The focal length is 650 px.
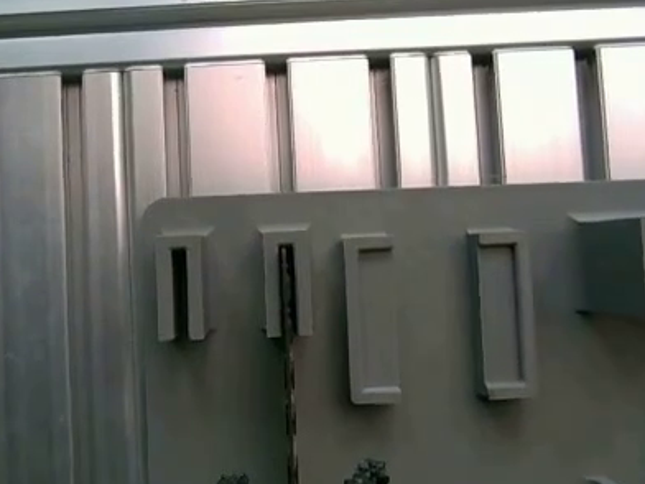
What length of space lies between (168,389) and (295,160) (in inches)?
3.83

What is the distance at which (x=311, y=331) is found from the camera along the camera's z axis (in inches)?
8.71

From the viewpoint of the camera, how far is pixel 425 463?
24.7cm

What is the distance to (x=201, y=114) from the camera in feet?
0.800

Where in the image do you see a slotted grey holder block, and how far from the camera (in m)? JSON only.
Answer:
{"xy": [303, 288], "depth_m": 0.227}

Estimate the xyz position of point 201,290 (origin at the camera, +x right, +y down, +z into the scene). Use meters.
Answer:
(-0.041, 0.016, 0.217)

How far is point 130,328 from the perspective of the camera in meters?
0.240

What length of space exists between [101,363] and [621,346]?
0.193 metres

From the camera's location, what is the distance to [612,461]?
256mm

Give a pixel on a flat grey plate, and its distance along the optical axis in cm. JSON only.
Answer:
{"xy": [425, 470], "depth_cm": 24.7}

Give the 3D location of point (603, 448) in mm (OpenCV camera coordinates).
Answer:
(102, 75, 255)

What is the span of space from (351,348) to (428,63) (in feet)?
0.370

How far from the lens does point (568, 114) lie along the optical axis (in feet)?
0.854

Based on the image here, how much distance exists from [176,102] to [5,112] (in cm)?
6.6

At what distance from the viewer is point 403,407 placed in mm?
246

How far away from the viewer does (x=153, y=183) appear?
24.2 centimetres
